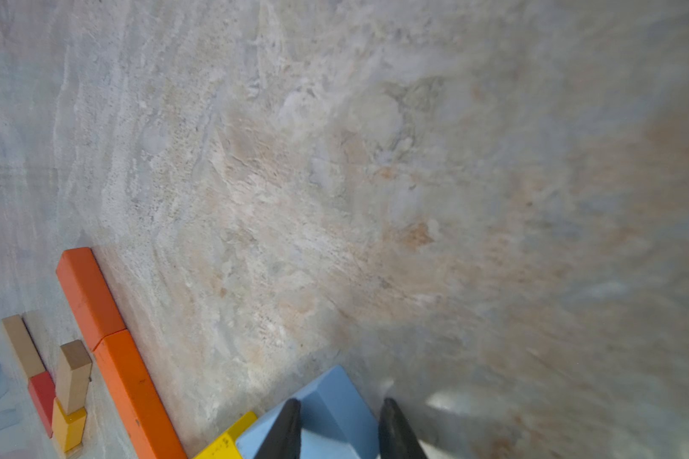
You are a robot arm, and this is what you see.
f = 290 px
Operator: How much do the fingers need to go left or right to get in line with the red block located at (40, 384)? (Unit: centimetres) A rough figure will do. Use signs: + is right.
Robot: -33
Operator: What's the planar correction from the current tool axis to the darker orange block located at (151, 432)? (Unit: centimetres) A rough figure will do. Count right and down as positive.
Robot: [-12, 8]
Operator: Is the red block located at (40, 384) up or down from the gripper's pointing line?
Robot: down
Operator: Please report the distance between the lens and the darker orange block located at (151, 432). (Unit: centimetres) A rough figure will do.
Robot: 17
